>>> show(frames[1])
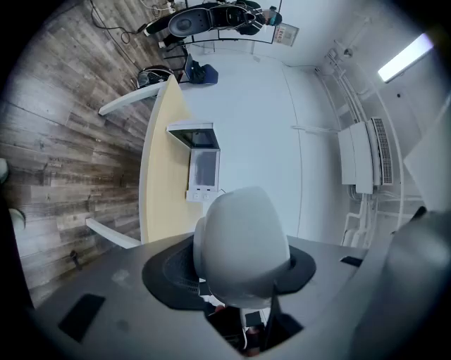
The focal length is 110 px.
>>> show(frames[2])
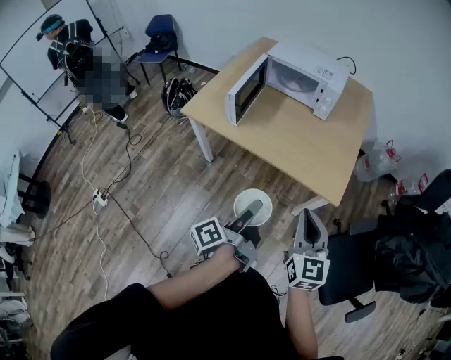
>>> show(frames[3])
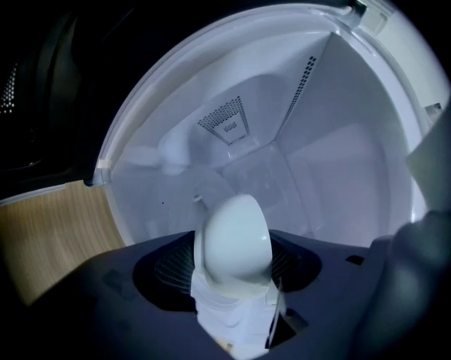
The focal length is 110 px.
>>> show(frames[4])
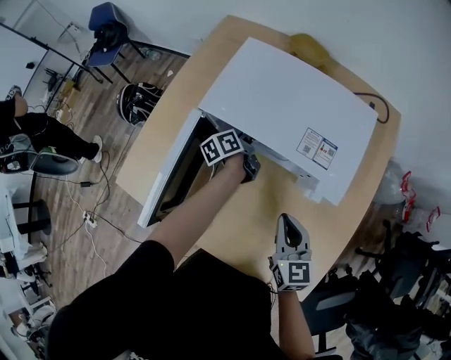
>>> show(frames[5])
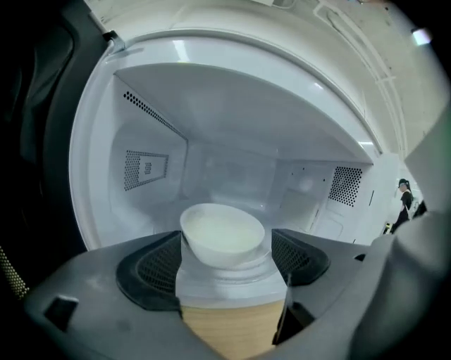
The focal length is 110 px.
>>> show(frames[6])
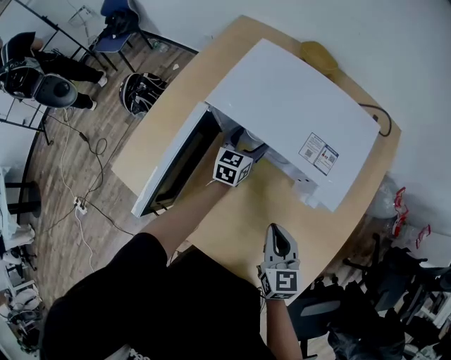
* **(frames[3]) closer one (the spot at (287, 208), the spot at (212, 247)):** the spot at (212, 247)
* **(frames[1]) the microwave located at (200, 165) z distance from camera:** 2.6 ft
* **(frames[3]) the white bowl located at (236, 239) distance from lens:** 0.2 ft
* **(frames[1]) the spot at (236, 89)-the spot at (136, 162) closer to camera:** the spot at (136, 162)
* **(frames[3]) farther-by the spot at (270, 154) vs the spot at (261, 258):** 0.7 ft
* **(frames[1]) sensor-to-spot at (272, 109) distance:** 4.4 ft
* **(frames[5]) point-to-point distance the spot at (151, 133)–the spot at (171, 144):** 0.3 ft
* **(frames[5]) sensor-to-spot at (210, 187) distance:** 1.1 ft
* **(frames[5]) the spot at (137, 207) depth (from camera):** 0.5 ft
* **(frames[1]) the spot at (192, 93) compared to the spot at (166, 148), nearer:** the spot at (166, 148)
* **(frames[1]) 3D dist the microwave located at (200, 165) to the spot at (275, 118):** 4.4 ft
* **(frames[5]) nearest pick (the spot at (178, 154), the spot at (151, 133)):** the spot at (151, 133)
